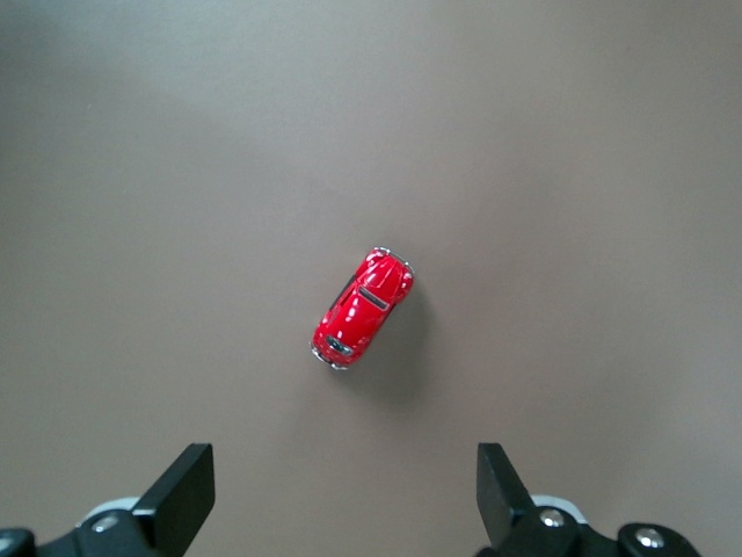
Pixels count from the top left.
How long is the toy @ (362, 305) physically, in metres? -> 0.108
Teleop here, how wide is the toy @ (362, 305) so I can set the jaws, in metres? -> 0.043
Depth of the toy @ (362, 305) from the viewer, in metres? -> 0.366
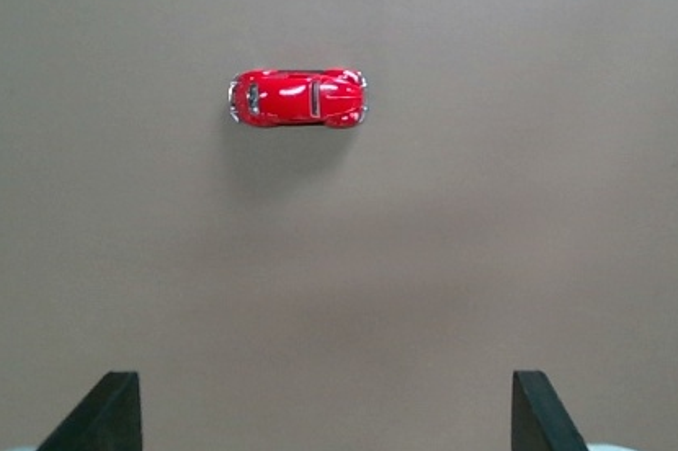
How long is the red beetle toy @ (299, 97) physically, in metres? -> 0.111
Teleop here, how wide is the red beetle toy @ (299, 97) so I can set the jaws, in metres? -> 0.042
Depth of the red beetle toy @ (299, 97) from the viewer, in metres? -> 0.495
